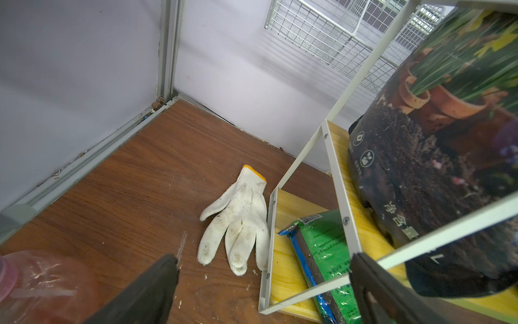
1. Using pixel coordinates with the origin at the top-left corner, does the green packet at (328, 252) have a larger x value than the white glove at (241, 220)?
yes
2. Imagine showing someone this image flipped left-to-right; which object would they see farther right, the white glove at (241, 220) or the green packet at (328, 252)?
the white glove
